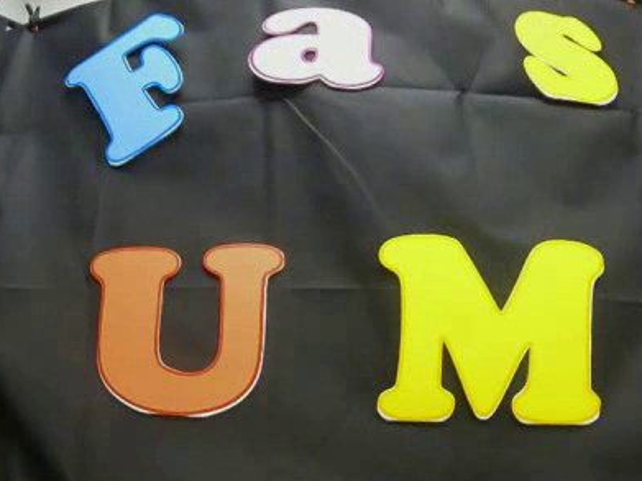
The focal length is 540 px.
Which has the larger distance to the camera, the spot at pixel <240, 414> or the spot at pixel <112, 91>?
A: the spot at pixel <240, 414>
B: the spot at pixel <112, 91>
B
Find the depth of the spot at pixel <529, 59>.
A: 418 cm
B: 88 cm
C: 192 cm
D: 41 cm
B
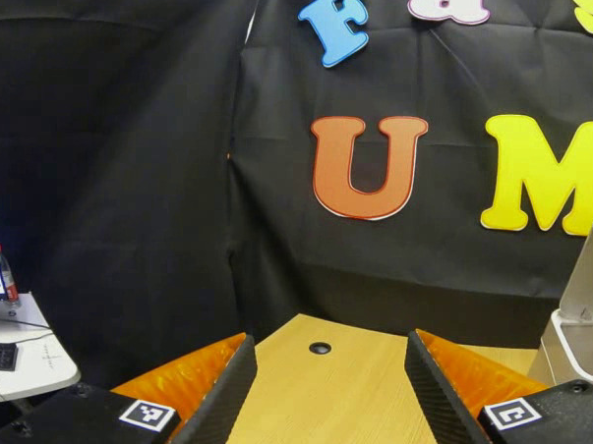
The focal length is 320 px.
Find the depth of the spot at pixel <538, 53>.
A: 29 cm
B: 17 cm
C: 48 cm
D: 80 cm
C
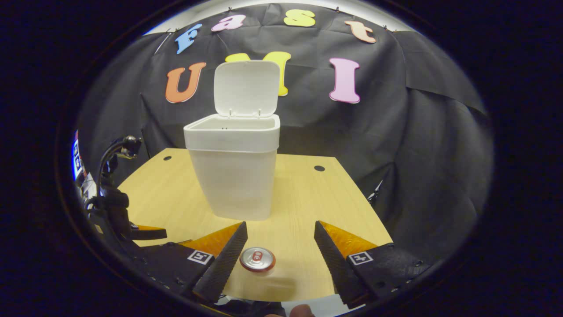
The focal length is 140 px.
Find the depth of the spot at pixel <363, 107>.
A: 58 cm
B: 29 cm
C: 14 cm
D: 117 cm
A
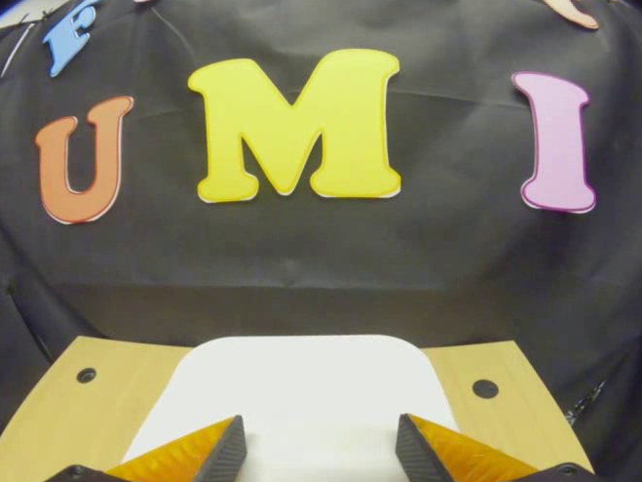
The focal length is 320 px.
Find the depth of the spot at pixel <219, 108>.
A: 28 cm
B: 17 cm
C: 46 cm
C
